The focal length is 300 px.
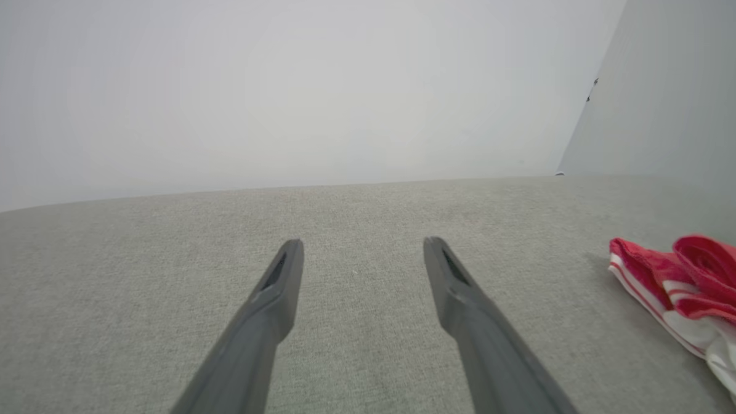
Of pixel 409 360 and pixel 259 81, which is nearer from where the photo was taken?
pixel 409 360

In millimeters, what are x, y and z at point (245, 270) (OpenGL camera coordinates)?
(-99, -51, -245)

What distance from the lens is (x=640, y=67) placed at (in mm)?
625

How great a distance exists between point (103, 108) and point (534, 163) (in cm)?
83.9

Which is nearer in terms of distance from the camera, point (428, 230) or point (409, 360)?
point (409, 360)

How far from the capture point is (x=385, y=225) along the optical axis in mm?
307

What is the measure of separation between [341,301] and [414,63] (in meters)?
0.440

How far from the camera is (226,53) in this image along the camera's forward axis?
0.434m

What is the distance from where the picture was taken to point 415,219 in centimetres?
32.1

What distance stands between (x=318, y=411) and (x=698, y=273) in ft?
0.853

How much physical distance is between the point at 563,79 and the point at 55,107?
2.913 feet

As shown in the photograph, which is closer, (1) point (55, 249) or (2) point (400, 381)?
(2) point (400, 381)

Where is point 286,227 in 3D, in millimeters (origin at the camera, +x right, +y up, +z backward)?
(-80, -20, -299)

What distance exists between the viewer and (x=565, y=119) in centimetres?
67.4

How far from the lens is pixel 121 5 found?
0.370m

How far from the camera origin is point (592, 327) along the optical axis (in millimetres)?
213

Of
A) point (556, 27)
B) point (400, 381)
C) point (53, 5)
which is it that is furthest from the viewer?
point (556, 27)

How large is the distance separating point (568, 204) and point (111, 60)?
636 mm

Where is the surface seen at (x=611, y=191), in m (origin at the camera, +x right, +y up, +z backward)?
(0.343, 0.022, -0.419)

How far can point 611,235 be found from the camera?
1.037ft

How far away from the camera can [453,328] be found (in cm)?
8.1

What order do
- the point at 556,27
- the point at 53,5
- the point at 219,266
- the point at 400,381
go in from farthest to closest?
the point at 556,27, the point at 53,5, the point at 219,266, the point at 400,381

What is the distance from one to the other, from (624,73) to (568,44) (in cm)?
16.9
